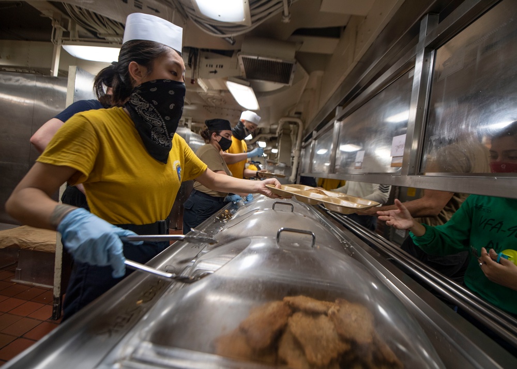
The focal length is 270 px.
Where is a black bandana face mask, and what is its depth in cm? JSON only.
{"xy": [157, 114], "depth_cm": 77.4}
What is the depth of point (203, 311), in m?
0.495
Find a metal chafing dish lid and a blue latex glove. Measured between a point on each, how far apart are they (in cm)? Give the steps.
Metal chafing dish lid: pixel (273, 225), depth ~ 87.5 cm
Blue latex glove: pixel (94, 240), depth ~ 51.7 cm
Offset in the image plane ~ 36.4 cm
Depth offset = 87.5 - 51.7 = 35.8 cm
Straight-line distance = sqrt(offset in the image plane**2 + depth offset**2) = sqrt(36.4**2 + 35.8**2) = 51.1 cm
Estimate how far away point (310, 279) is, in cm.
56.7
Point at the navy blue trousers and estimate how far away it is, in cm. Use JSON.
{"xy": [102, 277], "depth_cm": 68.7}
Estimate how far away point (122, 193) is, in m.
0.706
